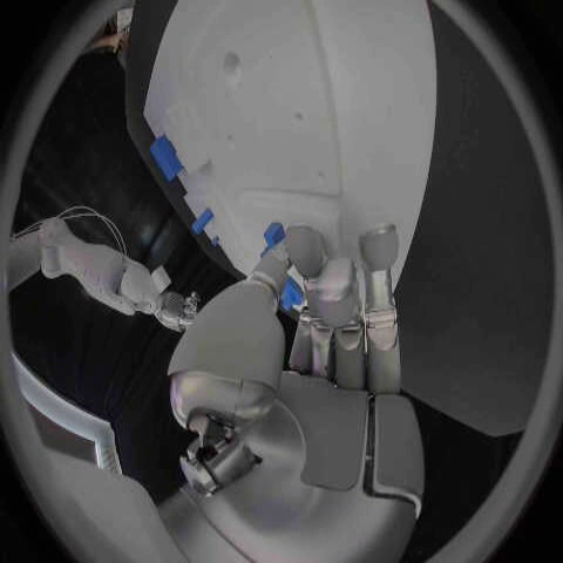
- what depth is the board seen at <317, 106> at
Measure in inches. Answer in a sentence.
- The distance from the camera to the board seen at <317, 106> is 2.5 inches.
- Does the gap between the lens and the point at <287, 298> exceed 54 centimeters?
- Nope.
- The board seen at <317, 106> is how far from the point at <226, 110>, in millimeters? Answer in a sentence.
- The distance of the point at <226, 110> from the board seen at <317, 106> is about 78 millimeters.
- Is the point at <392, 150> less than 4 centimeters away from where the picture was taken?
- Nope.
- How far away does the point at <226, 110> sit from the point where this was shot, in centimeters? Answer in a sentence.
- The estimated depth of the point at <226, 110> from the camera is 9.3 centimeters.
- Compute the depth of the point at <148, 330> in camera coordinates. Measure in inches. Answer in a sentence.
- In camera coordinates, the point at <148, 330> has a depth of 40.2 inches.
